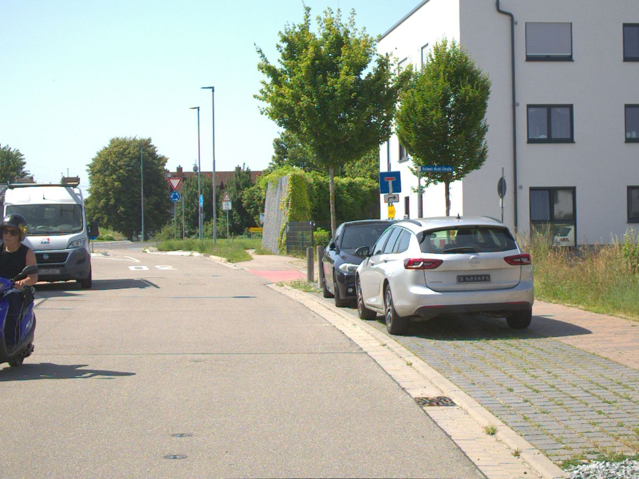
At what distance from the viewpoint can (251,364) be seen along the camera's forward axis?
14609 millimetres

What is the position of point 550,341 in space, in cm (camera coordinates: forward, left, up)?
(1619, -274, -120)

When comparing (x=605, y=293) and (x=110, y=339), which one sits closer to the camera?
(x=110, y=339)

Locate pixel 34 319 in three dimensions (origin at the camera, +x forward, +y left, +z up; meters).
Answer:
(14.00, 2.91, -0.82)

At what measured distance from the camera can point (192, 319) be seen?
68.5 feet

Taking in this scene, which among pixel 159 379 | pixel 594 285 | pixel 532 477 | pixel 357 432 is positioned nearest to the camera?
pixel 532 477

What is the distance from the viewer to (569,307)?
21471mm

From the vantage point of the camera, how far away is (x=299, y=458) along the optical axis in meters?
8.89

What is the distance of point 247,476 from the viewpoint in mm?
8337

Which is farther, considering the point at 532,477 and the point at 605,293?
the point at 605,293

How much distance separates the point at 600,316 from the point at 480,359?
5.49 metres

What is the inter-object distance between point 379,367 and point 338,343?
267cm

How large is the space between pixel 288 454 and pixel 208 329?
33.5 ft

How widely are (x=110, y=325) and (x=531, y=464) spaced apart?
12109 millimetres

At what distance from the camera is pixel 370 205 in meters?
79.6

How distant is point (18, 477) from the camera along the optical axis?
8.21 meters

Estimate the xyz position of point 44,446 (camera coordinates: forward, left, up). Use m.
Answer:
(9.36, 1.88, -1.41)

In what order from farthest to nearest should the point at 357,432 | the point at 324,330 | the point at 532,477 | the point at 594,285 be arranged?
the point at 594,285, the point at 324,330, the point at 357,432, the point at 532,477

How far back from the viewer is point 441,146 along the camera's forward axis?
123ft

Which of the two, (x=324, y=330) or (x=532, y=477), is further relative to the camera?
(x=324, y=330)

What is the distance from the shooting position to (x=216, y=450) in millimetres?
9252

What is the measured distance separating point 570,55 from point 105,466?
40.9 metres

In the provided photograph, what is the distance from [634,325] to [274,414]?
8213 millimetres
